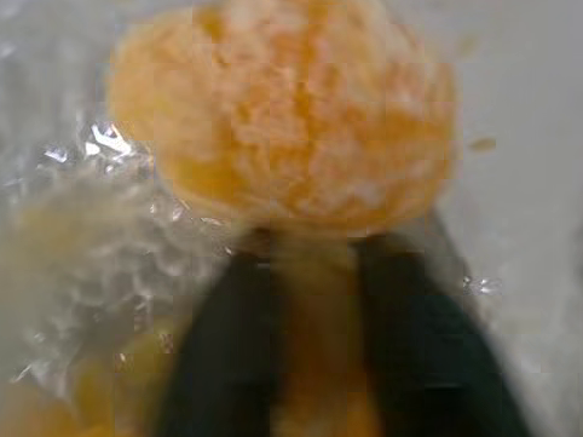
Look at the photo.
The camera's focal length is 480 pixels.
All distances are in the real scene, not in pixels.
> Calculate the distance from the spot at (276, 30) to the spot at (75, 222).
approximately 6.0 centimetres
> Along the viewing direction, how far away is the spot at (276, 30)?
approximately 7.8 centimetres
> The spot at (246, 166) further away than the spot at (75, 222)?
no
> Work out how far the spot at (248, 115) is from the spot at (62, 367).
approximately 6.6 centimetres
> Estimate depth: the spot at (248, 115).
approximately 7.9 centimetres
